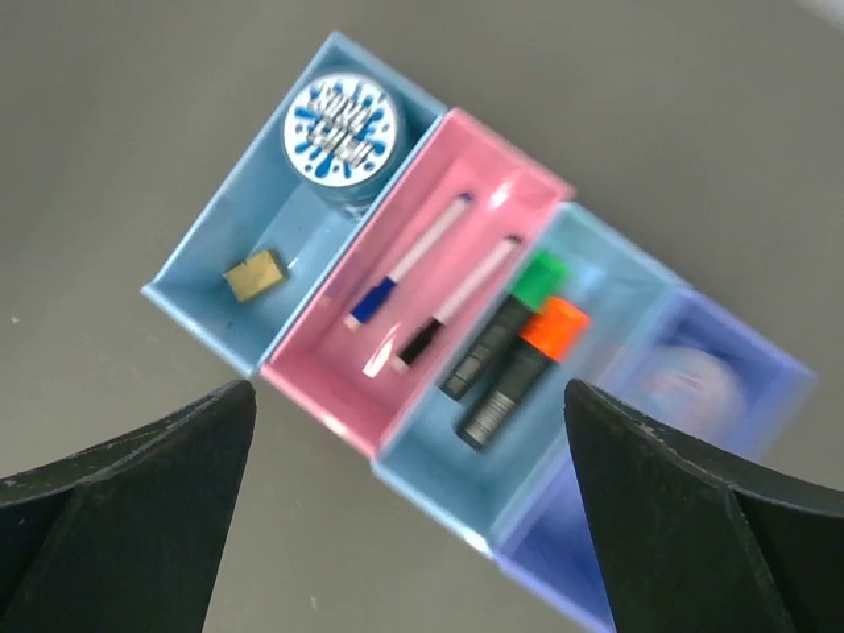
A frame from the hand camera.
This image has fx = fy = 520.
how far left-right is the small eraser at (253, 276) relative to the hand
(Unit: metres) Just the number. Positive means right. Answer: -0.102
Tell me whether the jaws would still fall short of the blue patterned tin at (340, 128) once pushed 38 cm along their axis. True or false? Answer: false
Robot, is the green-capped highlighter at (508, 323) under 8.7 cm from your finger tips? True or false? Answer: false
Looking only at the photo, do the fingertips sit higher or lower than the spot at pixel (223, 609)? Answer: higher
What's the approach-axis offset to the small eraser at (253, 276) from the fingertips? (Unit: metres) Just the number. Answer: 0.151
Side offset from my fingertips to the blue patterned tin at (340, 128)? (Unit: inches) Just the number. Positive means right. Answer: -1.5
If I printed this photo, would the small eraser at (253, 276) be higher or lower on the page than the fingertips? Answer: higher
